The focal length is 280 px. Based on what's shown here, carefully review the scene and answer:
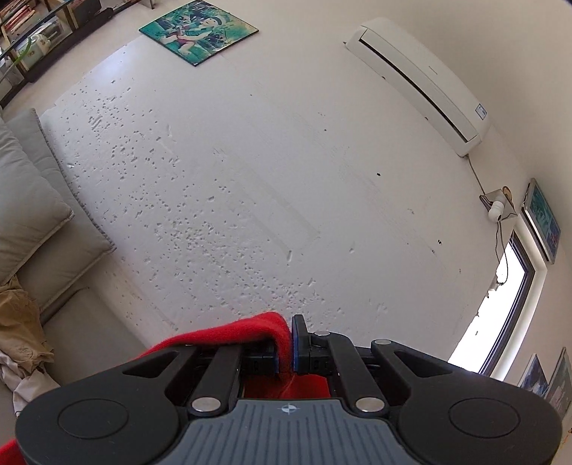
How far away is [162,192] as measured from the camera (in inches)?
35.12

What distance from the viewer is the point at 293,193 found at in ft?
3.250

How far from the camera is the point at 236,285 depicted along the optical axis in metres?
0.881

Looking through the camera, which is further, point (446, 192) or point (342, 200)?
point (446, 192)

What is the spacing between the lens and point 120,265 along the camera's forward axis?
810mm

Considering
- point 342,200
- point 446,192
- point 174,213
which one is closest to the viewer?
point 174,213

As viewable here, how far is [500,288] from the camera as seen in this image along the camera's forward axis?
1.186m

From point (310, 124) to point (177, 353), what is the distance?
43.51 inches

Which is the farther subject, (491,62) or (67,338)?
(491,62)

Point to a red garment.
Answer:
(227, 332)

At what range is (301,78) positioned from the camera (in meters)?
1.118

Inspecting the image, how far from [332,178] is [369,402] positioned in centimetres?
102.2

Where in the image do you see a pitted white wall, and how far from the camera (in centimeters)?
[249, 172], 97.3 centimeters

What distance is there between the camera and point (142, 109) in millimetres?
940

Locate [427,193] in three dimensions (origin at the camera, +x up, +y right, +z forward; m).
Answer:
(0.185, 0.631, 1.127)

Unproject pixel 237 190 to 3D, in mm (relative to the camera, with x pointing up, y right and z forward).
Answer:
(145, -168, 949)

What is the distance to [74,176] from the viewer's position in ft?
2.715

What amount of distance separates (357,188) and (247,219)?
1.449 ft

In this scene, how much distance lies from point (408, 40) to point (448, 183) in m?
0.830
